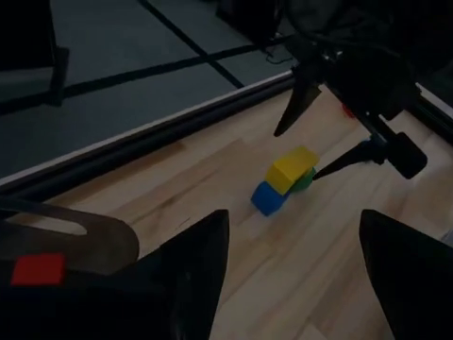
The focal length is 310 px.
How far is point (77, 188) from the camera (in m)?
0.296
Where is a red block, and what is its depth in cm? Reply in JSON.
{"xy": [39, 270], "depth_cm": 21.1}
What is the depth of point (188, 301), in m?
0.067
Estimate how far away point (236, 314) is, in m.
0.277
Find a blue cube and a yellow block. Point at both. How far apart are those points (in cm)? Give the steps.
Blue cube: at (268, 199), depth ~ 34.6 cm
Yellow block: at (291, 166), depth ~ 33.9 cm
Gap across the image ~ 4.5 cm
Depth gap = 34.6 - 33.9 = 0.7 cm
Distance = sqrt(gap across the image**2 + depth gap**2) = sqrt(4.5**2 + 0.7**2) = 4.6 cm
